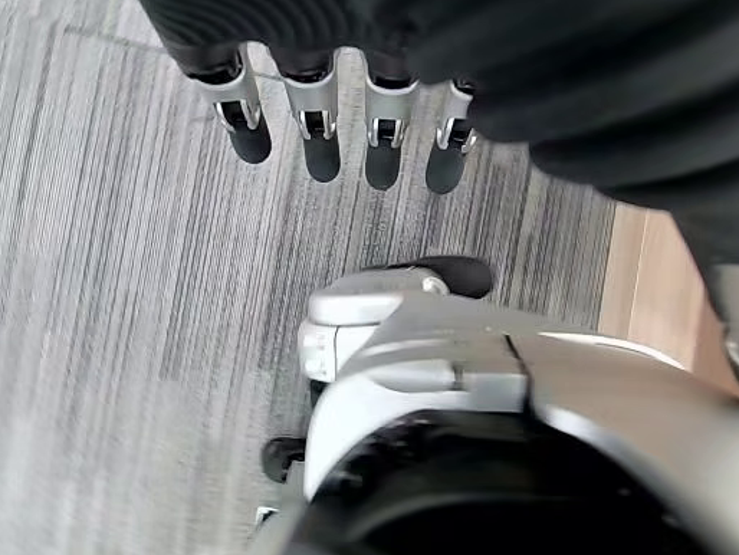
Question: 90 centimetres: is point column 150, row 538 farther than that from the camera? Yes or no?
Answer: No.

Question: What distance separates point column 48, row 68 from point column 150, row 538 in centimeters?
Answer: 55.8

Question: Pick the farther one: point column 364, row 479 or point column 196, row 147.
Answer: point column 196, row 147

